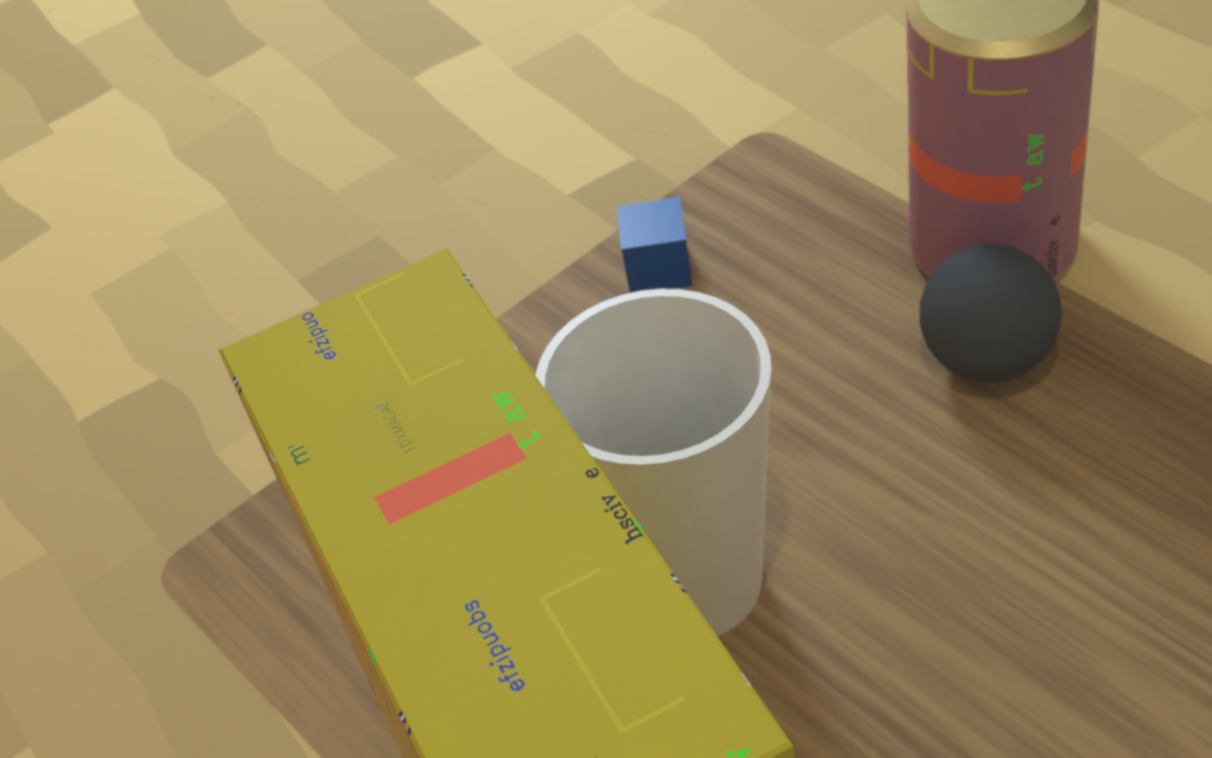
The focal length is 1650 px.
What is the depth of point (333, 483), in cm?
33.9
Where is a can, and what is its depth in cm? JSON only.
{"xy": [998, 125], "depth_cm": 58.3}
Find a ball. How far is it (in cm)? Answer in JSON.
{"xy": [989, 313], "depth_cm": 58.4}
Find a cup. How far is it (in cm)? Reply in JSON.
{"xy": [671, 402], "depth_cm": 55.2}
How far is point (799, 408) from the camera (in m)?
0.625
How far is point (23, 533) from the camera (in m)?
0.639
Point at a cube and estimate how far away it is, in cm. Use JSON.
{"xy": [654, 245], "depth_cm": 66.1}
